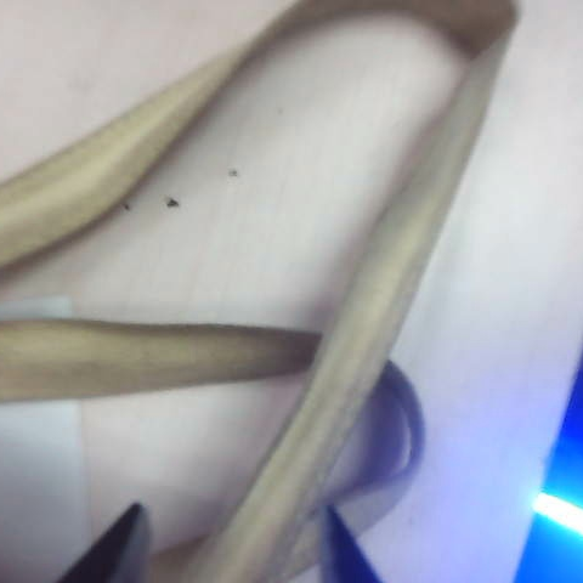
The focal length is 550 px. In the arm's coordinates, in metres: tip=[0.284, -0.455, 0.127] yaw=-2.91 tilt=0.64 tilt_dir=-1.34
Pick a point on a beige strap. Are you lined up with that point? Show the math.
Beige strap: at (373, 316)
Spot straight below the gripper: (254, 444)
Gap right in the image ≈ 0.035 m
Gap up in the image ≈ 0.041 m
Image right, in the arm's axes = (cos(yaw), sin(yaw)) = (cos(-2.91), sin(-2.91)) = (-0.973, -0.230)
Image up, in the arm's axes = (-sin(yaw), cos(yaw)) = (0.230, -0.973)
Move = gap right × image right + gap up × image up = 0.035 × (-0.973, -0.230) + 0.041 × (0.230, -0.973) = (-0.025, -0.048) m
New position = tip + move = (0.284, -0.455) + (-0.025, -0.048) = (0.259, -0.503) m
Distance to move = √((-0.025)² + (-0.048)²) = 0.054 m
Lined up (within 0.02 m)? 0.054 ≥ 0.02, so no
